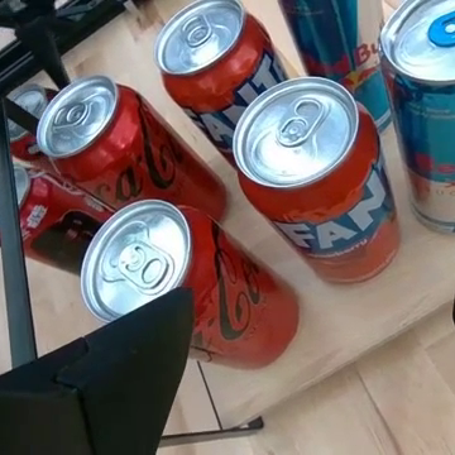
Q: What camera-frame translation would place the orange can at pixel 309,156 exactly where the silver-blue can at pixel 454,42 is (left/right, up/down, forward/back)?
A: 52 mm to the right / 38 mm up / 16 mm back
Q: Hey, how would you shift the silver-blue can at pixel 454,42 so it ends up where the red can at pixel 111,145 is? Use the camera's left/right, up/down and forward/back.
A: 153 mm to the left / 23 mm down / 70 mm forward
